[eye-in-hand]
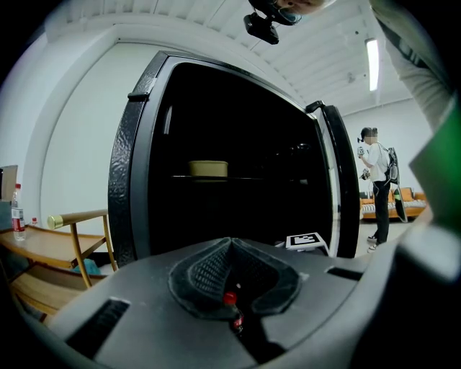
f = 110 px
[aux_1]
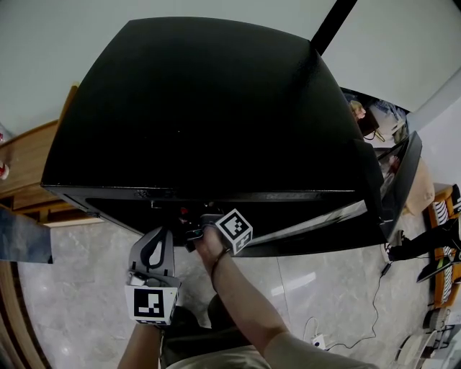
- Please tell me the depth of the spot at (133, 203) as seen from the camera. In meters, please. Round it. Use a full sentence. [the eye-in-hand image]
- The spot at (133, 203) appears at a camera distance of 0.07 m.
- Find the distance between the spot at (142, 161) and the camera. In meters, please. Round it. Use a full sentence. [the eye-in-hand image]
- The camera is separated from the spot at (142, 161) by 0.07 m.
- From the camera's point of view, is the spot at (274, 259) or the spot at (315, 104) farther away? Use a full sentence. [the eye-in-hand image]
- Of the pair the spot at (315, 104) and the spot at (274, 259), the one farther out is the spot at (315, 104).
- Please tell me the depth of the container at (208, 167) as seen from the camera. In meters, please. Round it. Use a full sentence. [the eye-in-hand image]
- The depth of the container at (208, 167) is 0.24 m.
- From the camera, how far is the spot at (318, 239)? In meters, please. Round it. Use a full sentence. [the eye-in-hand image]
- The distance between the lens and the spot at (318, 239) is 0.16 m.
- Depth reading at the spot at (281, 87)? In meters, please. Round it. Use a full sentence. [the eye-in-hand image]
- The range from the camera to the spot at (281, 87) is 1.50 m.
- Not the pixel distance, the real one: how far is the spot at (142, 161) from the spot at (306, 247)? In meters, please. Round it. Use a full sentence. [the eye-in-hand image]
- The spot at (142, 161) and the spot at (306, 247) sit about 0.24 m from each other.
